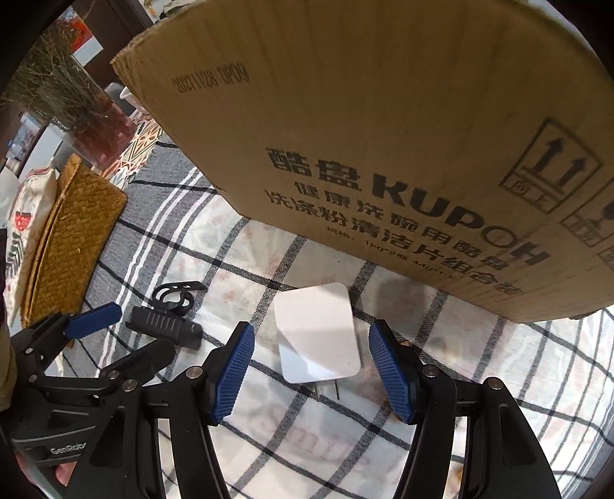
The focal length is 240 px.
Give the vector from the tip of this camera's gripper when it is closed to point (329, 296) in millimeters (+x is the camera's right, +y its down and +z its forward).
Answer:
(10, -18, 1)

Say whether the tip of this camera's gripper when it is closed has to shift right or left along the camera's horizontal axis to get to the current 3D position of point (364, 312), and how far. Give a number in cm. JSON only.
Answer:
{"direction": "right", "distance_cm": 3.3}

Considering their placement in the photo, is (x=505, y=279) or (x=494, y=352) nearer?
(x=505, y=279)

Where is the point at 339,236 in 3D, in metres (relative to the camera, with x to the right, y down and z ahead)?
(0.016, -0.015, 0.129)

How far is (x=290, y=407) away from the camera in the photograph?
0.136m

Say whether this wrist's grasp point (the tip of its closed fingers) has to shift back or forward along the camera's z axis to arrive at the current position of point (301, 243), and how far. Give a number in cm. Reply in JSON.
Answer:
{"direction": "forward", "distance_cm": 3.8}

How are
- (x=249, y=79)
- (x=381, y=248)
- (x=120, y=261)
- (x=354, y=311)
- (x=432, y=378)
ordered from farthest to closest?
(x=120, y=261) > (x=354, y=311) > (x=381, y=248) > (x=432, y=378) > (x=249, y=79)

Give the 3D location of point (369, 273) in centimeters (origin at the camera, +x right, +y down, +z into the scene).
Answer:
(3.9, 0.6, 15.2)

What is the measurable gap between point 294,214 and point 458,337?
5.08 inches

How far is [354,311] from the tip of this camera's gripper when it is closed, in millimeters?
33

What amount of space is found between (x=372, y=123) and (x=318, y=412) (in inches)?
6.10

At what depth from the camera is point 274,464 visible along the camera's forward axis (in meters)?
0.124

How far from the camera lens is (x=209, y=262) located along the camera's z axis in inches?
7.05

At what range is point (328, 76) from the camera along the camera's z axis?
0.037 meters

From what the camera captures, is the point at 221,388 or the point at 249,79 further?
the point at 221,388

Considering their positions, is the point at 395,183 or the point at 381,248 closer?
the point at 395,183

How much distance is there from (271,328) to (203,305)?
60 millimetres

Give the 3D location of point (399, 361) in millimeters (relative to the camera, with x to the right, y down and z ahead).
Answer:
(35, 38, 83)

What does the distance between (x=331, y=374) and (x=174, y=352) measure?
9.8 centimetres

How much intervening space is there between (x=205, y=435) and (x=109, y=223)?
0.299 meters

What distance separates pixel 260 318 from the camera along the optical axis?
6.22 inches

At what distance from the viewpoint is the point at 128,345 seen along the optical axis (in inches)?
6.87

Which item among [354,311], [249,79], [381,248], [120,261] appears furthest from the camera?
[120,261]

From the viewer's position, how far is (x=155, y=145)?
252 mm

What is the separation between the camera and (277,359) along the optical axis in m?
0.148

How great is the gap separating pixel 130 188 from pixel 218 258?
0.687ft

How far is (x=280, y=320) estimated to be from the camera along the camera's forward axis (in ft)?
0.434
